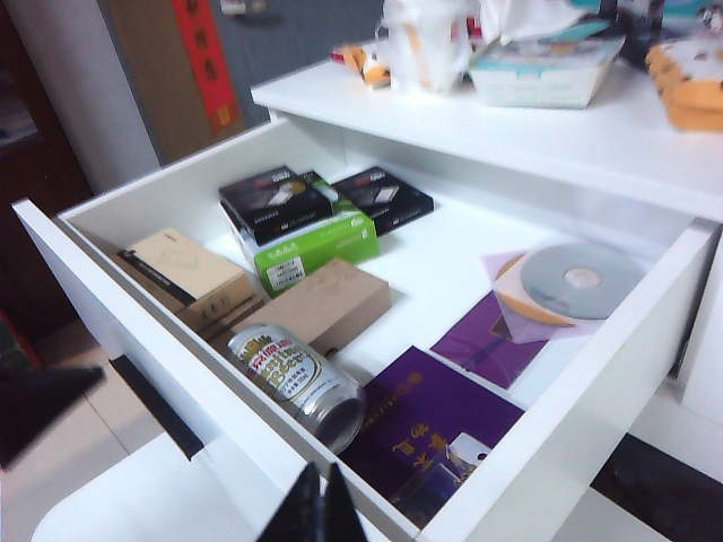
> Please compute the straight-line distance between the brown cardboard box at (322, 307) and the point at (84, 420).
1.582 m
> What's the distance to the sleeve at (576, 280) from the camera position?
0.495 m
> Which is farther from the spot the photo was taken from, the dark purple booklet at (424, 422) or the brown cardboard box at (322, 307)?
the brown cardboard box
> Hey, which is nearer the camera, the point at (254, 428) or the point at (84, 420)?
the point at (254, 428)
